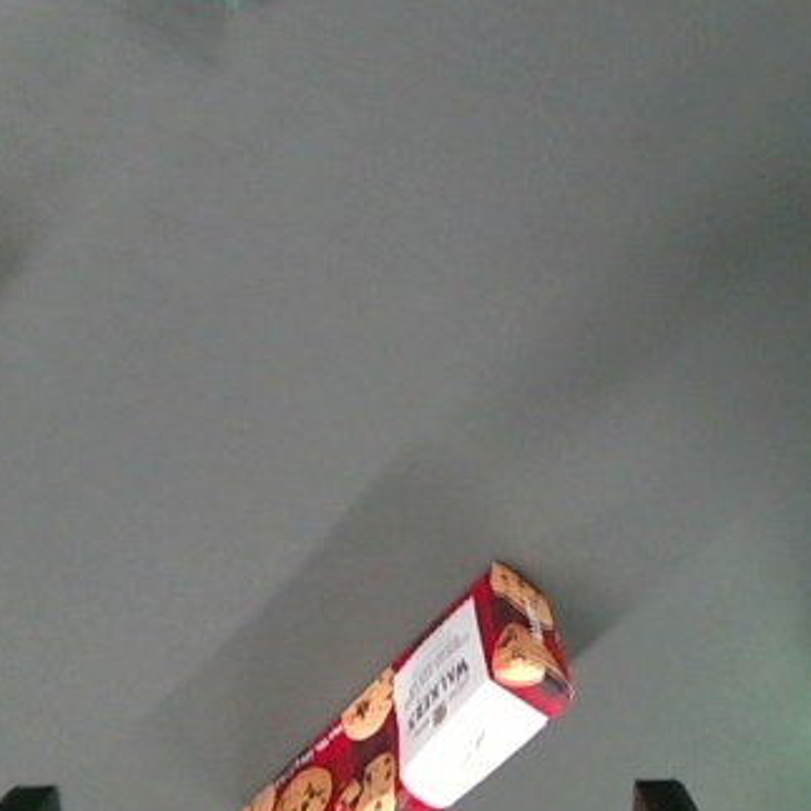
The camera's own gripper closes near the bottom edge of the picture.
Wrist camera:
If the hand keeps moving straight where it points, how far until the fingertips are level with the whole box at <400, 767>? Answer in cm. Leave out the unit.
30.9
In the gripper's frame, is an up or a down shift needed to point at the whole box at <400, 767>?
down
